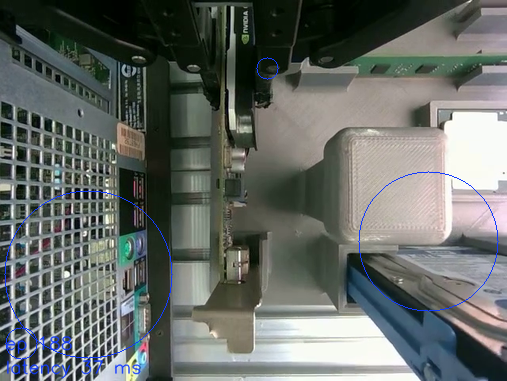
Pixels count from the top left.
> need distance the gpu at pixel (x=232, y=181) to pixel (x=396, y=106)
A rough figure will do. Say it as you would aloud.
Fourteen centimetres.
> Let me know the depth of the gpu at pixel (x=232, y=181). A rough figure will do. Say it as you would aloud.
Sixteen centimetres.
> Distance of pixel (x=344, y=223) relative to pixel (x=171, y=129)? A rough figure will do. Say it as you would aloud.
Eighteen centimetres.
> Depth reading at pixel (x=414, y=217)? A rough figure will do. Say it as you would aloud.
Seven centimetres.
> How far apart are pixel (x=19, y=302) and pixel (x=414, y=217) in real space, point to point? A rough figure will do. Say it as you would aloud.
Twelve centimetres.
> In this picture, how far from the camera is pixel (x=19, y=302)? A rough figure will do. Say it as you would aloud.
Ten centimetres.
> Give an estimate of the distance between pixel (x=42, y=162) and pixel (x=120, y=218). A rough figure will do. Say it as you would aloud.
Seven centimetres.
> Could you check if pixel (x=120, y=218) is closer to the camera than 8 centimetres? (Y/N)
N.
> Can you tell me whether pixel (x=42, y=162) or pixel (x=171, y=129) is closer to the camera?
Pixel (x=42, y=162).
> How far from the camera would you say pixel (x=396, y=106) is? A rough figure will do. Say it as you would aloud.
Twenty-one centimetres.
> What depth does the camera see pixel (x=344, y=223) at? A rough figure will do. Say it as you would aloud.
Eight centimetres.
